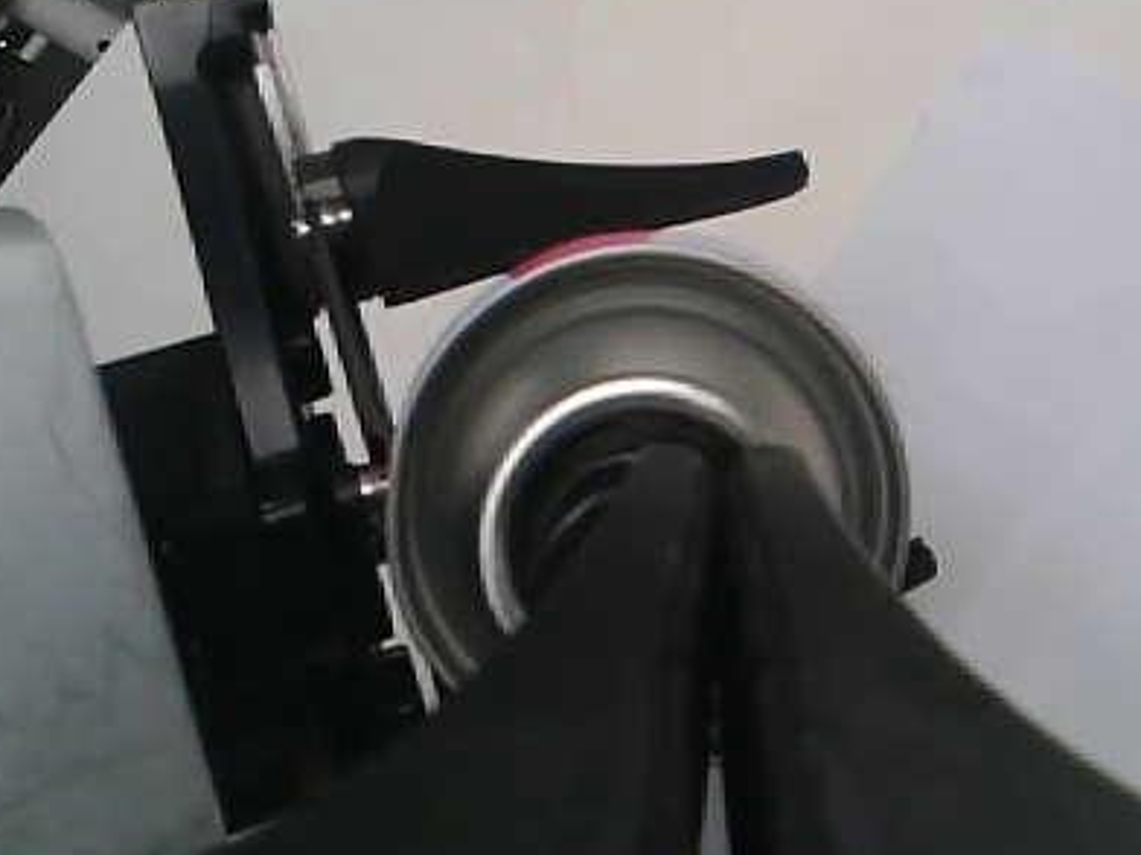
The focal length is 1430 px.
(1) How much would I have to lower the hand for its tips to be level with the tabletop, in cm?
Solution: 15.6
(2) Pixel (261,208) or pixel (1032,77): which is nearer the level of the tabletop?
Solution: pixel (1032,77)
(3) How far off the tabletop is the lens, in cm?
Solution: 24.7
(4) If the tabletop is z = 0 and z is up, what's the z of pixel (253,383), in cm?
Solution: 14.2
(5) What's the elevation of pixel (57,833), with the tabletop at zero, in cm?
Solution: 16.4
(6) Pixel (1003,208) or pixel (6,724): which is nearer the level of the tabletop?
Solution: pixel (1003,208)
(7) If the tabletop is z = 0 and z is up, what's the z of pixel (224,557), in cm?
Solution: 13.8
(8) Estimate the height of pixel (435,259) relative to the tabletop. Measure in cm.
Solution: 12.6
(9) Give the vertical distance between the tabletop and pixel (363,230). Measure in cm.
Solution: 13.7
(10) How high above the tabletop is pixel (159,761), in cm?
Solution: 15.5
